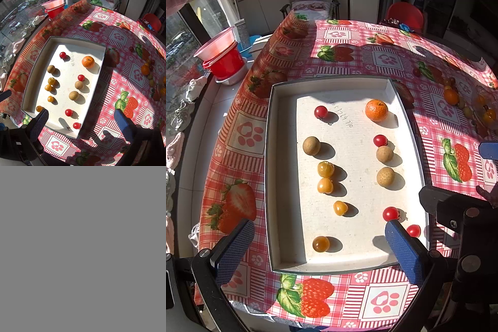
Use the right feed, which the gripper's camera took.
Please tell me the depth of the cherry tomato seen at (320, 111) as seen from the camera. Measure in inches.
9.2 inches
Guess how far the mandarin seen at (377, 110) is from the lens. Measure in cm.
22.0 centimeters
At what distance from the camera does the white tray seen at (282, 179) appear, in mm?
221 millimeters
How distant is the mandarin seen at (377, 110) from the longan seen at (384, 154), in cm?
6.8 centimeters
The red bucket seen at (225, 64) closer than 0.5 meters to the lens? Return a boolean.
False
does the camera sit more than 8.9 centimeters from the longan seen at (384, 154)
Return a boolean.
True
